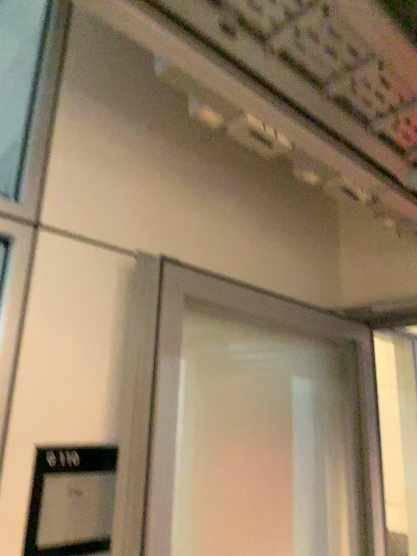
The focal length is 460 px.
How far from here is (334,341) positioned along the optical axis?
1664 mm

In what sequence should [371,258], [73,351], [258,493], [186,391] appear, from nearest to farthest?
[73,351], [186,391], [258,493], [371,258]

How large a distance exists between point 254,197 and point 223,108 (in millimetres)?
602

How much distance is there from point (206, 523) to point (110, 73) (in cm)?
115

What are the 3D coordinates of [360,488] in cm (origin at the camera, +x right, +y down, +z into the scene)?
(49, 70, 150)

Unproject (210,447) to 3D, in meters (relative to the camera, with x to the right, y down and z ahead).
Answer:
(0.01, 0.45, 1.20)

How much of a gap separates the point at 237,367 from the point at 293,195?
2.24 ft

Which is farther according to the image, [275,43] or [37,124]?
[37,124]

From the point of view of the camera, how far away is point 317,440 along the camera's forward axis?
58.6 inches

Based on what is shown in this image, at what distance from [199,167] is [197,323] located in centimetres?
46

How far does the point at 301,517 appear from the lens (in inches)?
54.3

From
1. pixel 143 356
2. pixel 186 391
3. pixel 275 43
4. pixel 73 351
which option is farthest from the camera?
pixel 186 391

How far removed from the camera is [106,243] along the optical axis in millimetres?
1075

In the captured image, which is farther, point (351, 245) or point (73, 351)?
point (351, 245)

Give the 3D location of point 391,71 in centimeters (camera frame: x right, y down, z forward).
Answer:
(30, -33, 76)

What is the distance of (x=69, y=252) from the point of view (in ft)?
3.35

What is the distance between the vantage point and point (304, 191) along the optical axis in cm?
172

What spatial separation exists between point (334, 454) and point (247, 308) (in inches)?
23.9

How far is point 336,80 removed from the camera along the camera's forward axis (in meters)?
0.82

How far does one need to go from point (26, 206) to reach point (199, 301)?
50cm

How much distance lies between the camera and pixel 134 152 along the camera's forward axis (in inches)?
47.1

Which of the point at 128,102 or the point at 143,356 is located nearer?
the point at 143,356

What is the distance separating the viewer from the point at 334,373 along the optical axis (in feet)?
5.36
